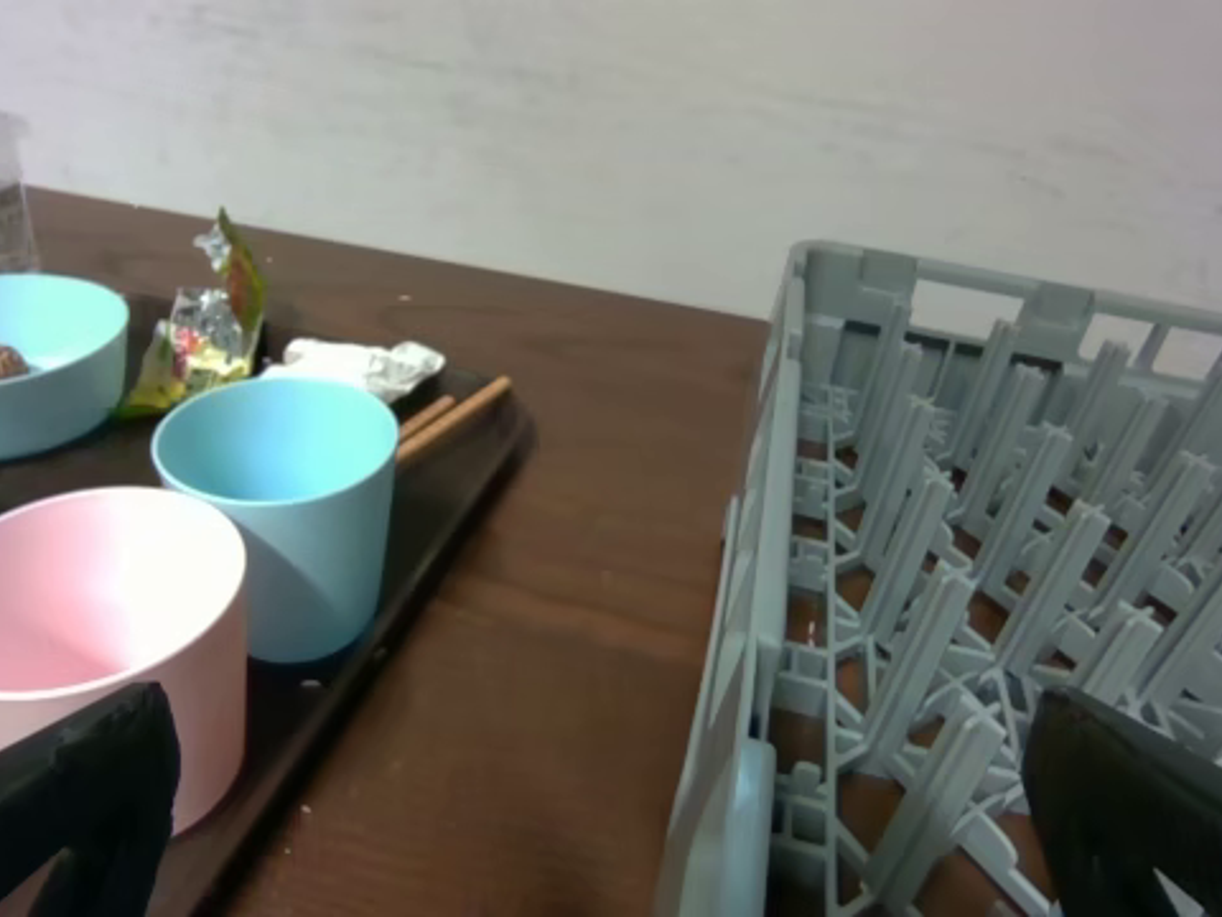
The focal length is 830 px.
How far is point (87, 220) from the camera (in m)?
0.621
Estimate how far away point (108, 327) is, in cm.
41.5
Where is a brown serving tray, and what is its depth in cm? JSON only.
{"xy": [304, 696], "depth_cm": 28.6}
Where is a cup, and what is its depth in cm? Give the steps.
Position in the image: (276, 447)
Edges: (245, 383), (368, 626)
Apparent size = sqrt((368 - 245)^2 + (626 - 383)^2) = 272 px
Actual size: about 9.9 cm
Distance = focal length * actual size / apparent size = 830 * 9.9 / 272 = 30.2 cm
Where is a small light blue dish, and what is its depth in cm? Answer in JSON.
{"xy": [54, 317], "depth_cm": 42.5}
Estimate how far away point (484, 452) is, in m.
0.421
